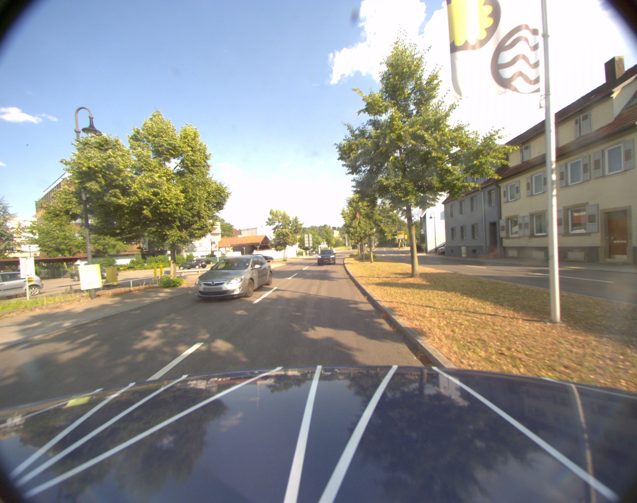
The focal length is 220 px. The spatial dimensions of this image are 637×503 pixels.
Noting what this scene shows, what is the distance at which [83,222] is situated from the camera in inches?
349

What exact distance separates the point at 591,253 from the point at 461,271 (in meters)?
7.73

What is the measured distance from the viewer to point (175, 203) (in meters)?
8.62

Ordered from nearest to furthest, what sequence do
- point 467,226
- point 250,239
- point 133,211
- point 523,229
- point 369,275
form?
point 133,211 → point 369,275 → point 523,229 → point 467,226 → point 250,239

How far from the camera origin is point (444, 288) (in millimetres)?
7823

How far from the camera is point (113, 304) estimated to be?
781 cm

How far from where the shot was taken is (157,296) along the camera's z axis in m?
9.04

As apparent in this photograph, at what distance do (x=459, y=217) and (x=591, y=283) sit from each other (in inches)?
801

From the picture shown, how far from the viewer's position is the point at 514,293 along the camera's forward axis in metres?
6.44

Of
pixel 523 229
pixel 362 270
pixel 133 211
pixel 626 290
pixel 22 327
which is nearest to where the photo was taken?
pixel 22 327

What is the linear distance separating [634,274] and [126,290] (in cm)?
2401

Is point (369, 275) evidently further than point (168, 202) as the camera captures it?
Yes

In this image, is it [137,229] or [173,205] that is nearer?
[173,205]

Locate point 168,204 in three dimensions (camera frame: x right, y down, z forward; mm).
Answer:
(-5633, -1840, 8355)

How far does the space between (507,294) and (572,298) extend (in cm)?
161

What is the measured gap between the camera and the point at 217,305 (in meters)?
7.22

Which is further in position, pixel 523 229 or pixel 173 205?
pixel 523 229

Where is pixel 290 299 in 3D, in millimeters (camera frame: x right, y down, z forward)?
(-997, 1565, 7718)

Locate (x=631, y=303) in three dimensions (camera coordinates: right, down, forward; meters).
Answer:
(7.70, 1.23, 5.52)

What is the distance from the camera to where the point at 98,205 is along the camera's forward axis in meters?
7.46

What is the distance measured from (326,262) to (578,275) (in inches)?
686

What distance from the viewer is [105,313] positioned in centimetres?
663

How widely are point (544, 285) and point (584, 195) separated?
33.6 ft
